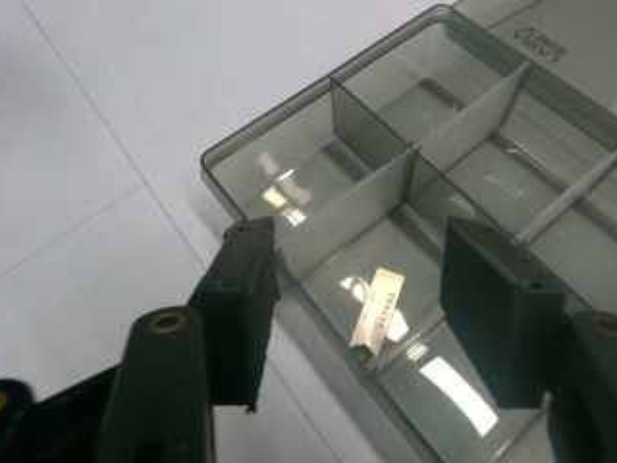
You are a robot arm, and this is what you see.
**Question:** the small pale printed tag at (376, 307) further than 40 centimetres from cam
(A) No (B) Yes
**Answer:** A

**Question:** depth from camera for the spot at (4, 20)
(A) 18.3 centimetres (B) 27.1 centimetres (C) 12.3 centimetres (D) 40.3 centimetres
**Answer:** B

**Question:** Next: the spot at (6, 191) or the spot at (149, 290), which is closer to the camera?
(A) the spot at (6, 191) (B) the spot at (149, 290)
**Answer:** B

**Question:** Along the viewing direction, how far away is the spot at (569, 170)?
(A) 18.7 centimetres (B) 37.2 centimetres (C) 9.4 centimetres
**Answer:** A

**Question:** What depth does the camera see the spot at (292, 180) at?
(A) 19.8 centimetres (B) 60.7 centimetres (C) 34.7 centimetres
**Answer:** A

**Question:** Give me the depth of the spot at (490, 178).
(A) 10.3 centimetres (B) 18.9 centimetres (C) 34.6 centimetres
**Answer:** B

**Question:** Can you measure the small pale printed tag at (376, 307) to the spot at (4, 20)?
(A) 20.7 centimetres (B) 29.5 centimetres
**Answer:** B

